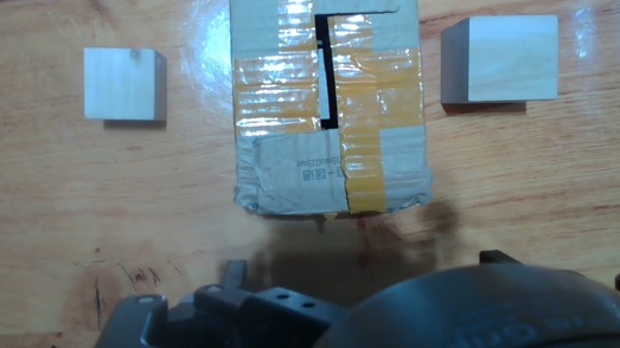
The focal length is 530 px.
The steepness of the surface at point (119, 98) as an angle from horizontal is 0°.
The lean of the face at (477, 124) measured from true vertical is 90°.
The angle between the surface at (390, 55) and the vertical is 88°.
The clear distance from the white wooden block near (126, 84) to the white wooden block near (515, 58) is 8.2 inches.
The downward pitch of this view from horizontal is 83°.
